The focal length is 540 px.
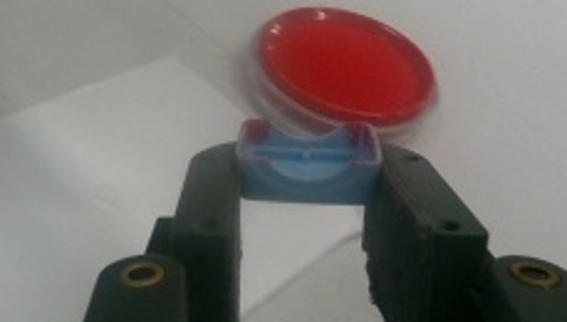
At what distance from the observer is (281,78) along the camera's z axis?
205mm

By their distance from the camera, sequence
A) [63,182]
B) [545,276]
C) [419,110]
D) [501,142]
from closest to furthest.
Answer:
[545,276], [63,182], [419,110], [501,142]

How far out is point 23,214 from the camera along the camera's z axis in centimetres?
15.6

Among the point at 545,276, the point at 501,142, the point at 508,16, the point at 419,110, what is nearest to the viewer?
the point at 545,276

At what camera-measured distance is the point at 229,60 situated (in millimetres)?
231

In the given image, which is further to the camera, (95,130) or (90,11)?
(90,11)

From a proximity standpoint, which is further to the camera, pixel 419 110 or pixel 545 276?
pixel 419 110

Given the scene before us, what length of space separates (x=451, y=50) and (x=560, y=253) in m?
0.121

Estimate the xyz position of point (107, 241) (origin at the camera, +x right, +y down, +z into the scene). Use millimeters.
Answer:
(-52, 24, 157)

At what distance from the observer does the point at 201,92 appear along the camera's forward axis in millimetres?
212

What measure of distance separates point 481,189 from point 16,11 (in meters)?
0.204

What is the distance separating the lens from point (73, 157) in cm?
17.6

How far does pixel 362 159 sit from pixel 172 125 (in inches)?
4.81

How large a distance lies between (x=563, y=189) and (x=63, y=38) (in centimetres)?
21.2

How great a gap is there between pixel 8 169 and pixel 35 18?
0.086 meters

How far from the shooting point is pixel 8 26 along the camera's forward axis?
0.215m

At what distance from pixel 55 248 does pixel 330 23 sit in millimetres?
154

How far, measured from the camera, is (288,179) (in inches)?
3.30

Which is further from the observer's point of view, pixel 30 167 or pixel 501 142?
pixel 501 142

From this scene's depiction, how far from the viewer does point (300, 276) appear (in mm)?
164

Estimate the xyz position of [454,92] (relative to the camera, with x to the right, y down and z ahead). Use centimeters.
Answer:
(7.8, -3.1, 25.1)

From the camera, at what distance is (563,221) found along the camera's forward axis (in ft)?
0.678

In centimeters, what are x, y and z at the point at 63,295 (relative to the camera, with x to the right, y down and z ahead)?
(-6.0, 3.6, 14.2)
